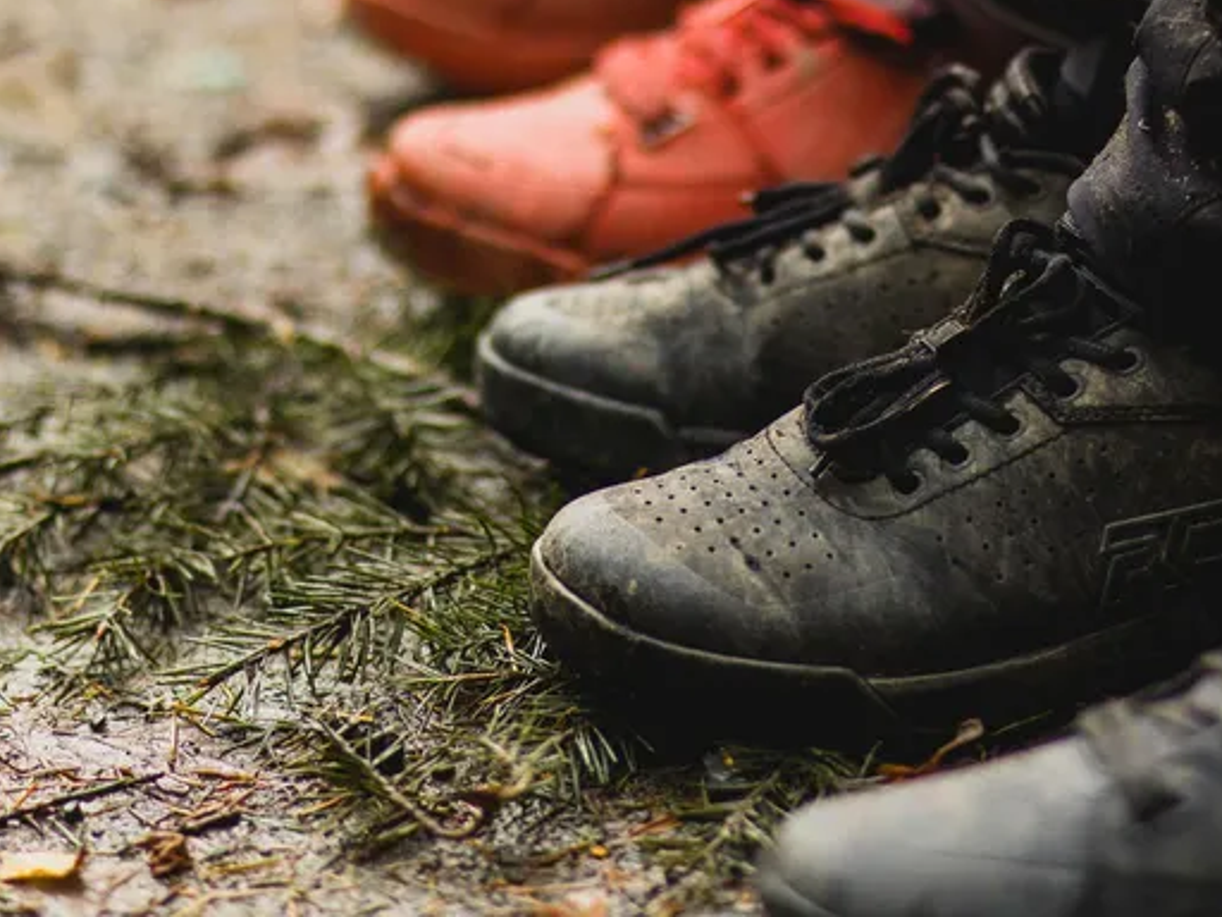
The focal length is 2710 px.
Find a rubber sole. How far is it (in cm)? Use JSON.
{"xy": [834, 686], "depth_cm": 73.2}
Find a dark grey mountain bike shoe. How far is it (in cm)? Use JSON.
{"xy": [951, 524], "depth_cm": 73.6}
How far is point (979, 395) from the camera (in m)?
0.75
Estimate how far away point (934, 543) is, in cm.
73.5
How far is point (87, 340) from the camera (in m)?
1.00
